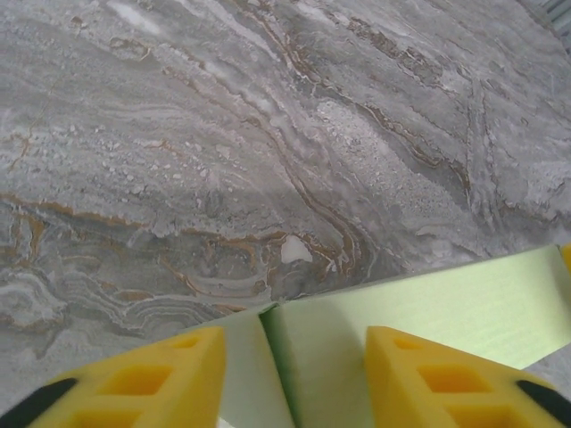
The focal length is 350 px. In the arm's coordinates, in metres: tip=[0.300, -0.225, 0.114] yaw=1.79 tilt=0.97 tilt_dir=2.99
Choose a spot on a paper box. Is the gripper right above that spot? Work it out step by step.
Paper box: at (428, 308)
Where the gripper would land: (294, 346)
Error right in the image ≈ 0.047 m
Error up in the image ≈ 0.013 m
Image right, in the arm's axes = (cos(yaw), sin(yaw)) = (cos(1.79), sin(1.79)) = (-0.217, 0.976)
Image up, in the arm's axes = (-sin(yaw), cos(yaw)) = (-0.976, -0.217)
Move = error right × image right + error up × image up = 0.047 × (-0.217, 0.976) + 0.013 × (-0.976, -0.217) = (-0.023, 0.043) m
New position = tip + move = (0.300, -0.225) + (-0.023, 0.043) = (0.277, -0.182) m
Distance to move = √((-0.023)² + 0.043²) = 0.049 m
Lined up (within 0.02 m)? 0.049 ≥ 0.02, so no
